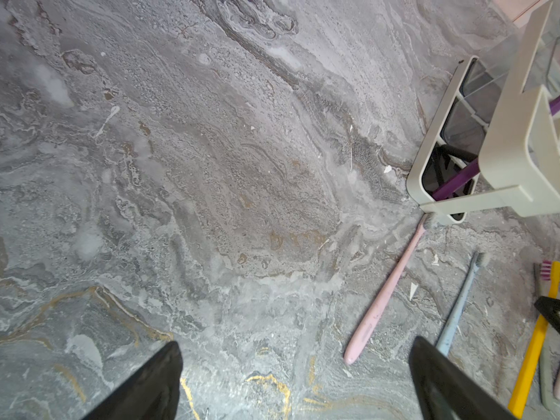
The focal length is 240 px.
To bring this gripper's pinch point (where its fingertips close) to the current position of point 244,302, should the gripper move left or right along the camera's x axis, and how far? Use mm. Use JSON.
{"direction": "left", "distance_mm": 36}

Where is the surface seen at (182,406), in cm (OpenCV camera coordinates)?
(-7.3, 14.0, 18.0)

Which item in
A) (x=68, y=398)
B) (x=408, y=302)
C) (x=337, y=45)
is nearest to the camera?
(x=68, y=398)

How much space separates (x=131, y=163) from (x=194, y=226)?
0.216ft

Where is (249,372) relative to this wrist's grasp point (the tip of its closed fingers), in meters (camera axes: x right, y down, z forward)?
(-0.031, 0.075, 0.103)

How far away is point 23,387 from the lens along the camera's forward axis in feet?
0.52

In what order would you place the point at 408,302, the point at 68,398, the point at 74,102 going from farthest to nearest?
the point at 408,302 > the point at 74,102 > the point at 68,398

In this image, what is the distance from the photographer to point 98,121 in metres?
0.19

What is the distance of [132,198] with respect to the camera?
191 mm

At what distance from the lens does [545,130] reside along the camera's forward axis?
0.591 feet

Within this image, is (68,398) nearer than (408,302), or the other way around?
(68,398)

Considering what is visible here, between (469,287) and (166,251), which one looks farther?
(469,287)

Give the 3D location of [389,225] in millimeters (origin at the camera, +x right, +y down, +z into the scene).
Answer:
(123, 17, 257)

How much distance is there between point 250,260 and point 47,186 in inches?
5.99

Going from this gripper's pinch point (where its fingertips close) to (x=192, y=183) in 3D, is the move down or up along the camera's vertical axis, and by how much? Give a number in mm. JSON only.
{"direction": "up", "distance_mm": 73}

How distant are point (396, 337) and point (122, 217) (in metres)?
0.28

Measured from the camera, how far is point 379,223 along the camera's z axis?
25.3 cm

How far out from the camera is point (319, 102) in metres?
0.25

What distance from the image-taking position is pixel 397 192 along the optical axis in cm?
26.6

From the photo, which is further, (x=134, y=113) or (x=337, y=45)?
(x=337, y=45)

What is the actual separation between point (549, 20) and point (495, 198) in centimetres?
17.7

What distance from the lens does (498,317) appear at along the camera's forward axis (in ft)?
0.94

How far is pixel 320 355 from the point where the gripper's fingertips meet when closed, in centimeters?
14.5

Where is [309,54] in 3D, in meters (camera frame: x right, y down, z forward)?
(0.033, -0.157, 0.257)

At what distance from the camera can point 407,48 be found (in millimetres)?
303

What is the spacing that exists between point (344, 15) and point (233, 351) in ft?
1.16

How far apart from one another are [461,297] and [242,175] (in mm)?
287
